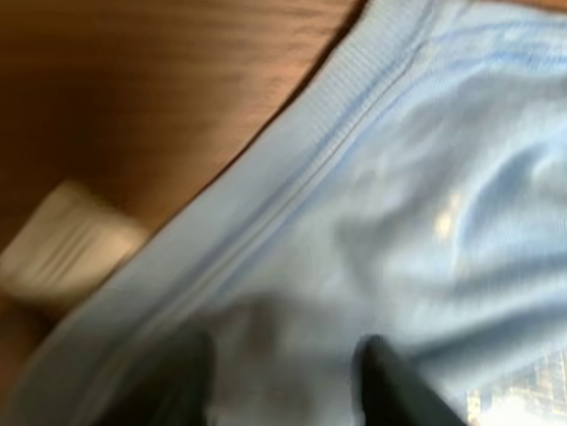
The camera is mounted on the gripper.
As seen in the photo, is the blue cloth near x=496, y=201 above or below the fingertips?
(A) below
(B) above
B
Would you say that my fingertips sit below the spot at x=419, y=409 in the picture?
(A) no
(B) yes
A
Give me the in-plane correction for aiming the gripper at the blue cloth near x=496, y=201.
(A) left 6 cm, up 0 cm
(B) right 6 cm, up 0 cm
B
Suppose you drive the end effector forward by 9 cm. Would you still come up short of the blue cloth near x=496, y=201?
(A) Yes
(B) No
B
